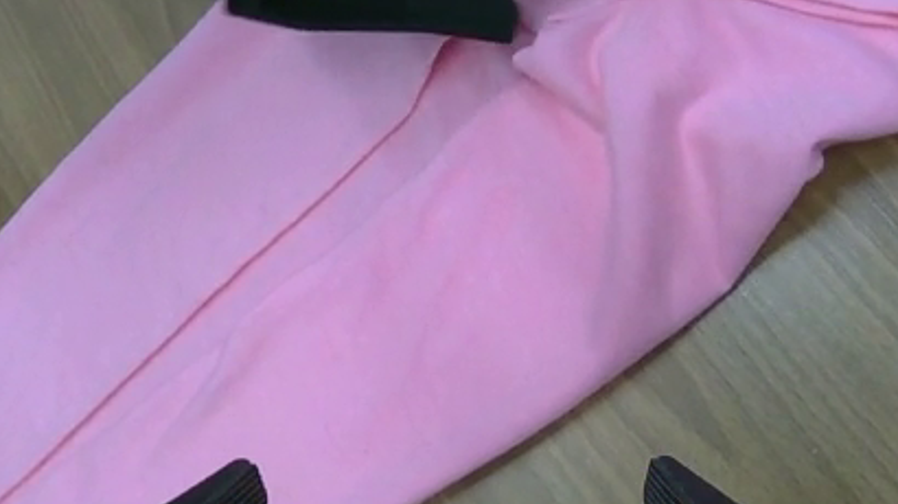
<question>From the tips of the fingers, how far is it to the t-shirt seen at (434, 275) in metres? Format: JSON</question>
<answer>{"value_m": 0.155}</answer>
